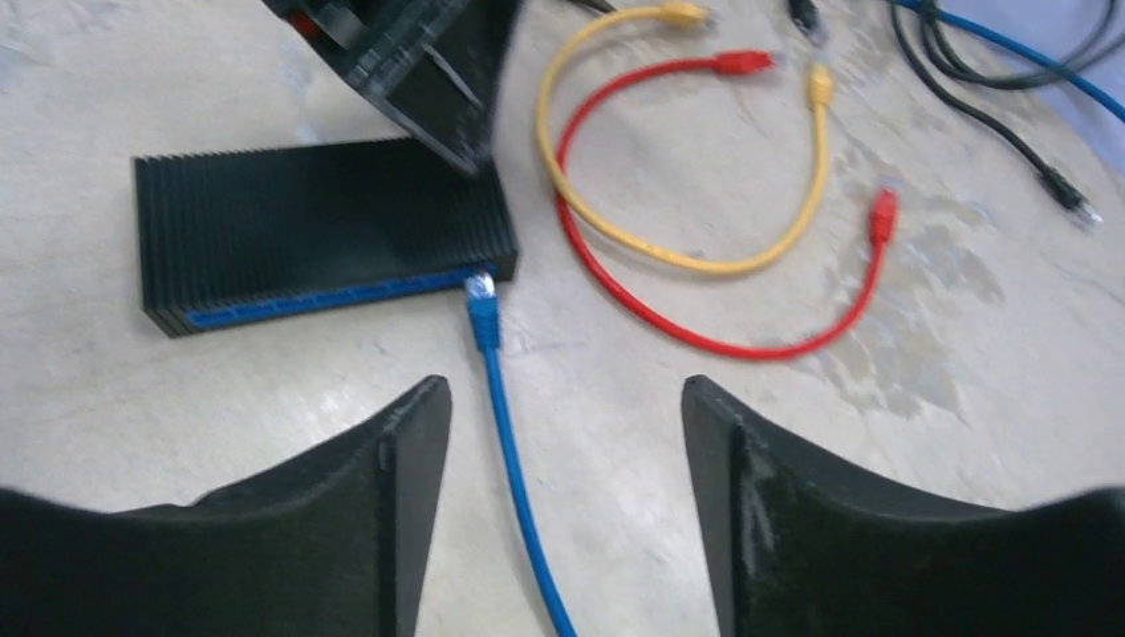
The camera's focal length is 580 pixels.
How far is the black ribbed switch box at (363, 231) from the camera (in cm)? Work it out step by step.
Actual size: about 13.9 cm
Endpoints: (139, 248), (510, 221)
Apparent size = sqrt((510 - 139)^2 + (248 - 221)^2) = 372 px
Depth = focal length * actual size / apparent size = 580 * 13.9 / 372 = 21.7 cm
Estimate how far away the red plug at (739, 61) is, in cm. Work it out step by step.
Actual size: about 3.7 cm
Endpoints: (714, 64), (773, 59)
Apparent size = sqrt((773 - 714)^2 + (64 - 59)^2) = 59 px
Depth = focal length * actual size / apparent size = 580 * 3.7 / 59 = 36.4 cm
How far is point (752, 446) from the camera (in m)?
0.096
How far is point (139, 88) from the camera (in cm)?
25.9
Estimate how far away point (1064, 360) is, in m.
0.329
